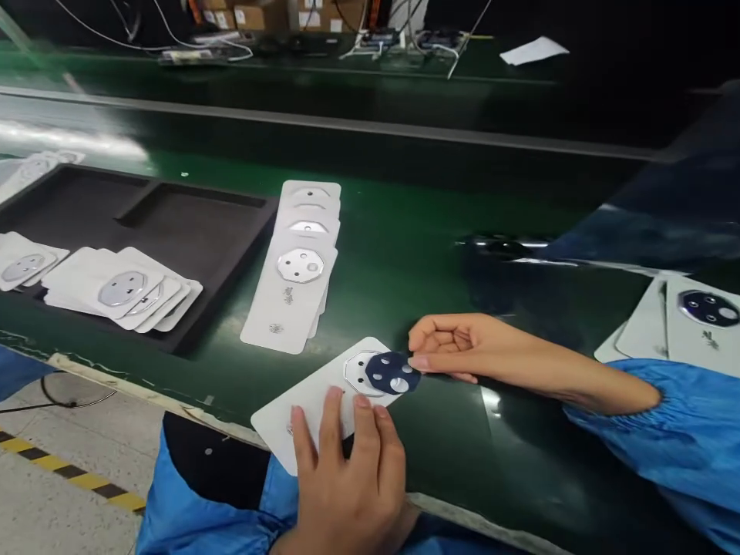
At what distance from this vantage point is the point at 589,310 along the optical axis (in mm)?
360

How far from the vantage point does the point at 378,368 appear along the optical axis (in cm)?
25.2

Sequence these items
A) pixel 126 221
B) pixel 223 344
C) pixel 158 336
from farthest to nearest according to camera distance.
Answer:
pixel 126 221 → pixel 223 344 → pixel 158 336

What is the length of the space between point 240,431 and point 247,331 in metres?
0.12

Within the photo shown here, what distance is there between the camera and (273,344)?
0.26 meters

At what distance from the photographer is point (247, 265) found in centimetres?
28.7

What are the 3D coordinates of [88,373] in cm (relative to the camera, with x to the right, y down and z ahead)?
(-31.1, 14.4, 19.8)

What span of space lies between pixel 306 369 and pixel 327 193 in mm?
277

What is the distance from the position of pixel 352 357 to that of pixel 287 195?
26.8cm

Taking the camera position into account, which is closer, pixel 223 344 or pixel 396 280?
pixel 223 344

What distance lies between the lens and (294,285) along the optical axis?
0.895 ft

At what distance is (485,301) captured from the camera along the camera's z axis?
342 mm

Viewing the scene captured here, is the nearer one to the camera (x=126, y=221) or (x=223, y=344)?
(x=223, y=344)

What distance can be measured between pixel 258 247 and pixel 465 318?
10.00 inches

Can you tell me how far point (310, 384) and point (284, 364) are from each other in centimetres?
3.8

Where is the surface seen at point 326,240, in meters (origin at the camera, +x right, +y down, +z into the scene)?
(-0.052, -0.058, 0.286)

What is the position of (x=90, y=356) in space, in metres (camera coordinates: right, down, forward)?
(-0.317, 0.121, 0.206)

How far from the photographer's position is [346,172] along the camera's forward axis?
469 millimetres

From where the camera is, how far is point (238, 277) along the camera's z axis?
279 millimetres

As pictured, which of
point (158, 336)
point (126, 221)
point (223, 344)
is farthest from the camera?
point (126, 221)

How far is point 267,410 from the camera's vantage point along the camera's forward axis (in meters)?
0.22

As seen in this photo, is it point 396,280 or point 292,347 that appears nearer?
point 292,347

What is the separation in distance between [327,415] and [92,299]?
0.29 meters
